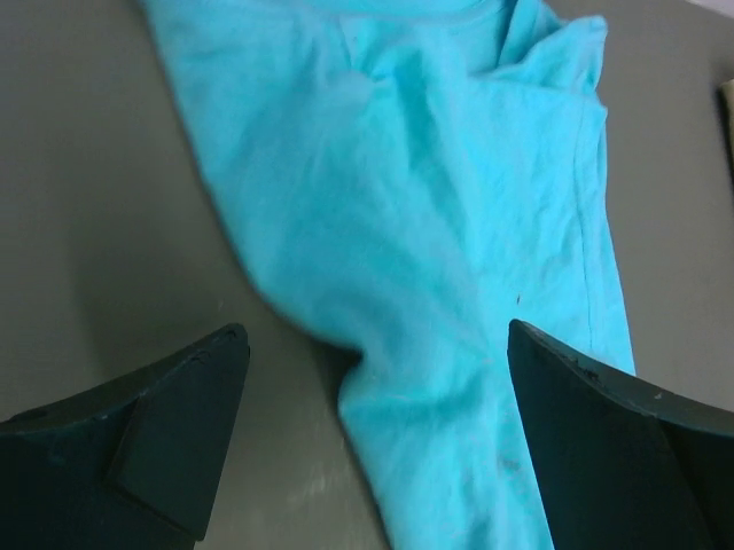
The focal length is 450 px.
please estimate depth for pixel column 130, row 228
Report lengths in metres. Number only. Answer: 0.145
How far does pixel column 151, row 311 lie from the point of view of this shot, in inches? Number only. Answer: 5.7
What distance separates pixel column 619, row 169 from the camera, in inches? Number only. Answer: 12.6
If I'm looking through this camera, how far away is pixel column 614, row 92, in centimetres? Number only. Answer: 32.8
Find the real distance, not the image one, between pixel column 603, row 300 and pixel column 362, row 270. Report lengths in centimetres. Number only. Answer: 16.9
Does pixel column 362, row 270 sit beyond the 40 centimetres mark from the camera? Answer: no
